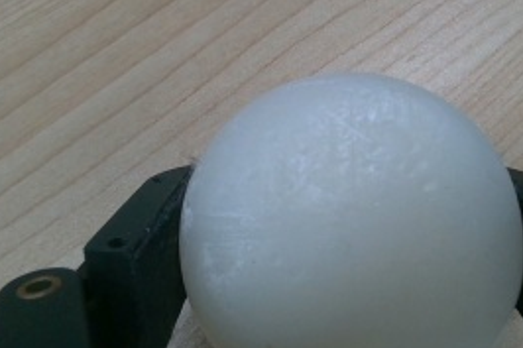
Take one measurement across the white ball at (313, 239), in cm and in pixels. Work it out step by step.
Real span ~ 6.1 cm
Opposite edges: (181, 239), (522, 239)
Span in the image = 522 - 181 = 341 px
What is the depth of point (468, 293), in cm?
7.0
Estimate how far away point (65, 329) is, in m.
0.055
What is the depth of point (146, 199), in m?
0.080
